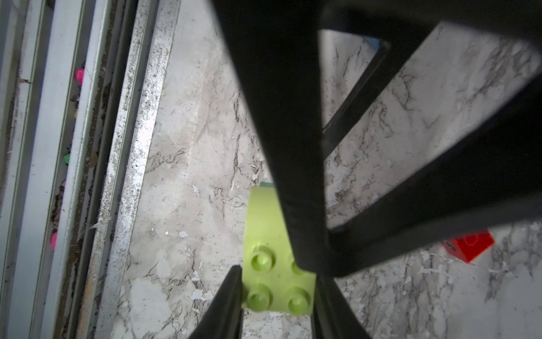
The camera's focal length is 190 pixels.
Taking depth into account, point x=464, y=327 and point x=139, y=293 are 13.6 in apart.
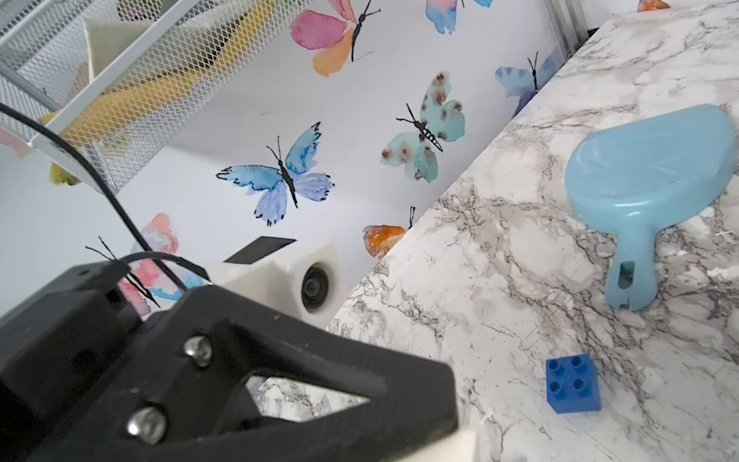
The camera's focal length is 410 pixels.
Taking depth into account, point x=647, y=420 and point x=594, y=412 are 1.3 in apart.
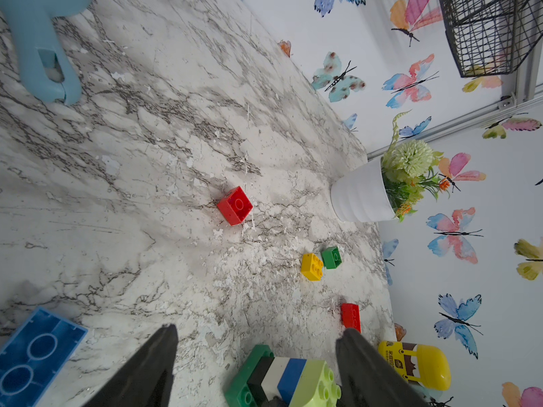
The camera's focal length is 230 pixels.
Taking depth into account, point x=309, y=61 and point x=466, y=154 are 21.3 in apart.
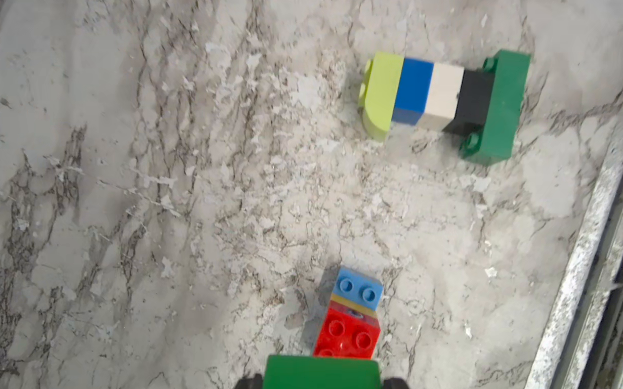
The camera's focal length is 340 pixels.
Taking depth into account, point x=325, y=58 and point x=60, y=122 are 8.7 in apart.
